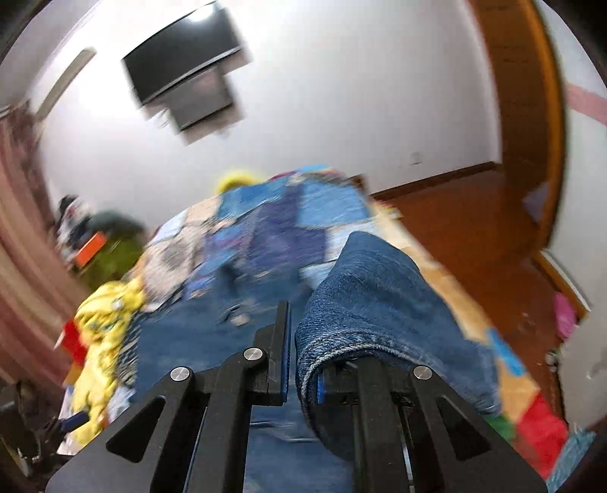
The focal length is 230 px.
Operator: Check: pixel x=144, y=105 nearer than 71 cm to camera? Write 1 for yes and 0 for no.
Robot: 0
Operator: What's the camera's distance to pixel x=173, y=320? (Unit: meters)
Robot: Estimated at 0.412 m.
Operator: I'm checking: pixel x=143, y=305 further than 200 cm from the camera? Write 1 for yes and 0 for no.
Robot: 0
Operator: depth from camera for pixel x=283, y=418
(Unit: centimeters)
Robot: I'd estimate 23.9 cm.
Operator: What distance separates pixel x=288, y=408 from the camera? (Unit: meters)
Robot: Depth: 0.249 m.
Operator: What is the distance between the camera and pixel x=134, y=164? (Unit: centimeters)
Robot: 130.4 cm or so.
